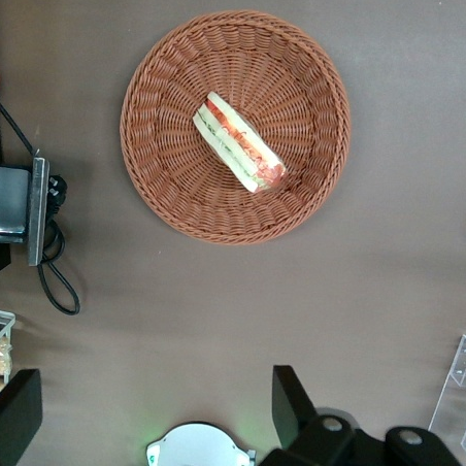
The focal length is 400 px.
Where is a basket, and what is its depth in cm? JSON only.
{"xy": [247, 56], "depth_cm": 52.4}
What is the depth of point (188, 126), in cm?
55.4
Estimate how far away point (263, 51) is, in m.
0.519
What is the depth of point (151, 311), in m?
0.660
